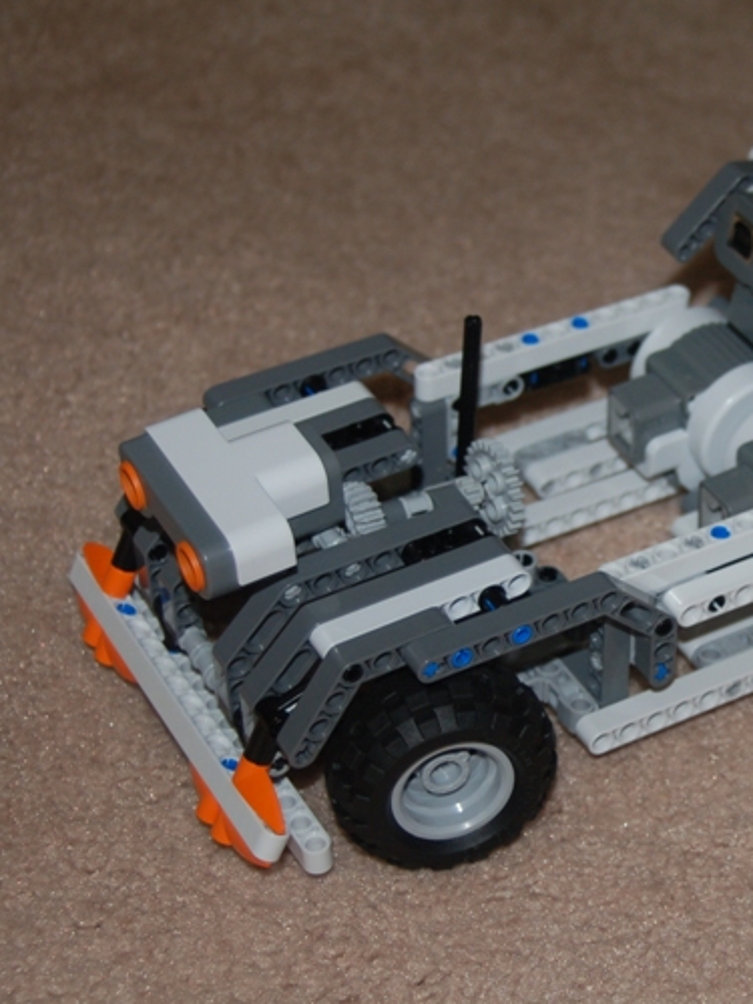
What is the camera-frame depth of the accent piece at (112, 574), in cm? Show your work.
Edges: (83, 545), (130, 592)
Real size across the line of sight ≈ 1.7 cm
Size in pixels = sqrt((130 - 83)^2 + (592 - 545)^2) = 66 px
Focal length ≈ 2510 px
Distance from the camera = focal length * real size / size in pixels = 2510 * 1.7 / 66 = 64.7 cm
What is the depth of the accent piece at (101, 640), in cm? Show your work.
Edges: (77, 595), (135, 683)
Real size across the line of sight ≈ 2.7 cm
Size in pixels = sqrt((135 - 77)^2 + (683 - 595)^2) = 105 px
Distance from the camera = focal length * real size / size in pixels = 2510 * 2.7 / 105 = 64.5 cm
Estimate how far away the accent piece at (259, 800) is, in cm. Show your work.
Edges: (244, 757), (269, 829)
Real size across the line of sight ≈ 1.8 cm
Size in pixels = sqrt((269 - 244)^2 + (829 - 757)^2) = 76 px
Distance from the camera = focal length * real size / size in pixels = 2510 * 1.8 / 76 = 59.4 cm
